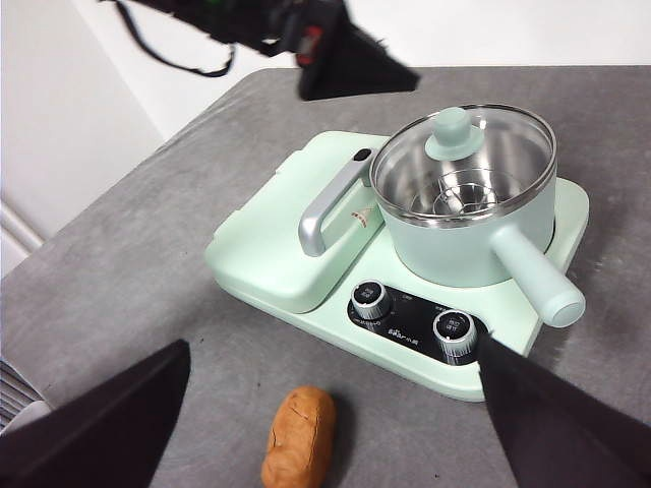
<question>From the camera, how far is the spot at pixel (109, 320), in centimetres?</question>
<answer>62.6 cm.</answer>
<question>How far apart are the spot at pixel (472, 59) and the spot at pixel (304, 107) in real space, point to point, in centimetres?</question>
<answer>31.1 cm.</answer>
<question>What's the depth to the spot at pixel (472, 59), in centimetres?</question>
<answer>78.0 cm.</answer>
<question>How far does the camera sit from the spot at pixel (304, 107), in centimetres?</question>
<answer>87.9 cm.</answer>
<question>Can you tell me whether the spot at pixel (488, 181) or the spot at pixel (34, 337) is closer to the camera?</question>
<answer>The spot at pixel (488, 181).</answer>
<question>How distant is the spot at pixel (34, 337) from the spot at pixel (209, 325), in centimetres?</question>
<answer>29.0 cm.</answer>
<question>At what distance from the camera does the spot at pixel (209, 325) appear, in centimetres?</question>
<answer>55.9 cm.</answer>
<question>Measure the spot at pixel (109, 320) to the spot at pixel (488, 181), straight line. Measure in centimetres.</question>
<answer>51.9 cm.</answer>
